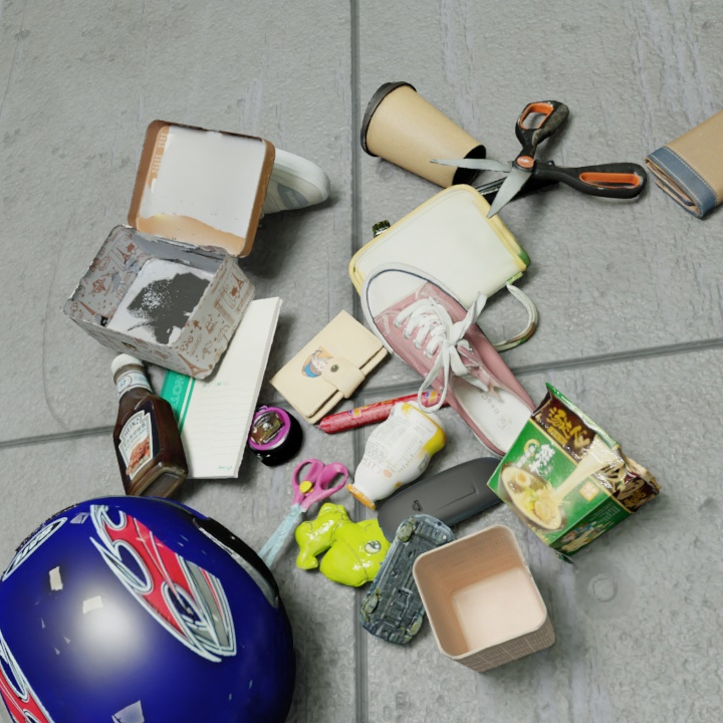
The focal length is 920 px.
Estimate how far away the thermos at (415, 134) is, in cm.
104.9
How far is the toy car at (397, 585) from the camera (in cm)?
83.7
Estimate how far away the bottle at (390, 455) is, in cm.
89.4
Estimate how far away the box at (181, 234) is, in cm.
102.8
